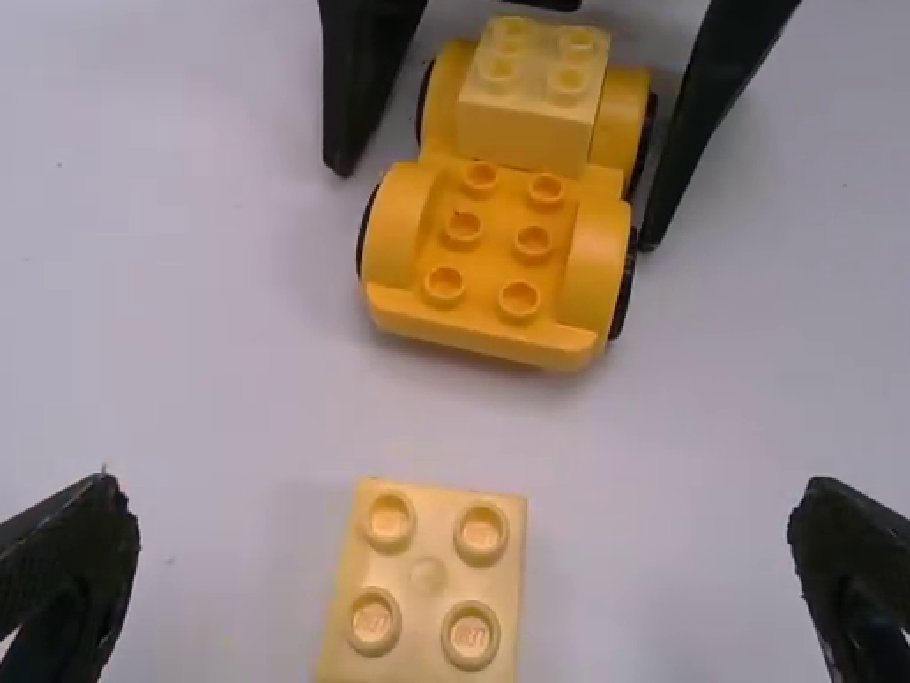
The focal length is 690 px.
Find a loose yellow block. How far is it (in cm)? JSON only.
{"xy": [425, 588], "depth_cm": 11.5}
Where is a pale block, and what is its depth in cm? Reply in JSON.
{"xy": [531, 103], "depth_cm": 16.0}
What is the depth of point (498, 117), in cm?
16.1
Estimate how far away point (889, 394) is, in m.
0.16
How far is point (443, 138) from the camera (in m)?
0.17
